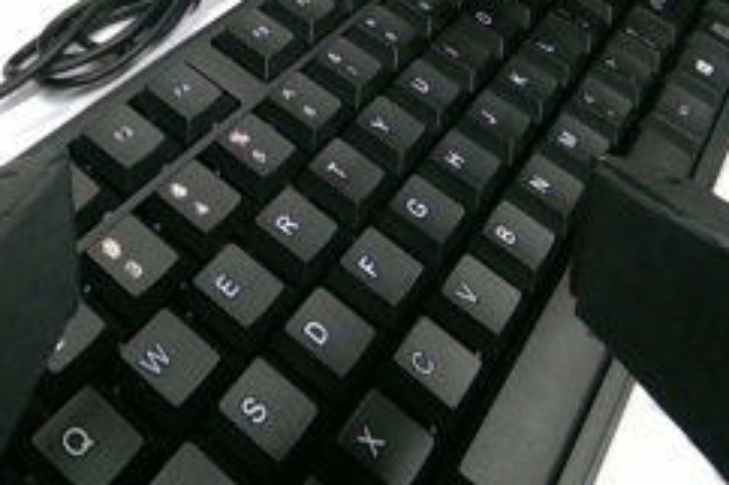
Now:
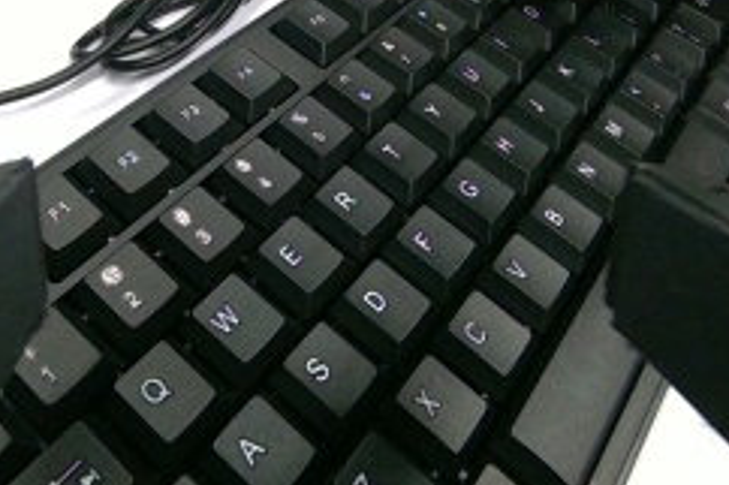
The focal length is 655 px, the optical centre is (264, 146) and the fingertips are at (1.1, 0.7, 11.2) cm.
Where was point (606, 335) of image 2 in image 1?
[560, 356]
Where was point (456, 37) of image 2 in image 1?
[406, 46]
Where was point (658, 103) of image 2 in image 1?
[613, 111]
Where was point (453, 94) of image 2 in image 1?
[402, 107]
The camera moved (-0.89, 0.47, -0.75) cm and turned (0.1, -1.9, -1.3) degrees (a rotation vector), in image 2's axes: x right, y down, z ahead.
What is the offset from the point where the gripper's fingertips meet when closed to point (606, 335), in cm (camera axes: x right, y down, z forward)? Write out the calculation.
Same point in image 1: (560, 356)
Lens distortion: small
With the camera's turn undone = (560, 356) rotated by (-0.1, 1.9, 1.3) degrees = (582, 368)
Parallax in y = 368 - 335 = 33 px
Pixels from centre = 368 - 146 = 222 px
Depth = (focal length × move down - pixels from centre × move ahead) / parallax = (655 × 0.47 - 222 × (-0.75)) / 33 = (307.85 - (-166.5)) / 33 = 474.35 / 33 = 14.4 cm
Right of the camera = (x - centre x) × depth / focal length = (606 - 264) × 14.4 / 655 = 7.5 cm
Down from the camera = (y - centre y) × depth / focal length = (335 - 146) × 14.4 / 655 = 4.2 cm
From the fingertips = (right, down, depth) - fingertips = (7.5, 4.2, 14.4) - (1.1, 0.7, 11.2) = (6.4, 3.5, 3.2) cm
If I closed now, would that point be between the fingertips? no
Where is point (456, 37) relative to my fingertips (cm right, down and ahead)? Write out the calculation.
Same point in image 1: (406, 46)
Lens distortion: small
With the camera's turn undone = (406, 46) rotated by (-0.1, 1.9, 1.3) degrees = (431, 50)
Parallax in x = 431 - 456 = -25 px
Pixels from centre = 431 - 264 = 167 px
Depth = (focal length × move right - pixels from centre × move ahead) / parallax = (655 × (-0.89) - 167 × (-0.75)) / (-25) = (-582.95 - (-125.25)) / (-25) = -457.7 / (-25) = 18.3 cm
Right of the camera = (x - centre x) × depth / focal length = (456 - 264) × 18.3 / 655 = 5.4 cm
Down from the camera = (y - centre y) × depth / focal length = (37 - 146) × 18.3 / 655 = -3.0 cm
From the fingertips = (right, down, depth) - fingertips = (5.4, -3.0, 18.3) - (1.1, 0.7, 11.2) = (4.3, -3.7, 7.1) cm
If I closed now, would that point be between the fingertips? no
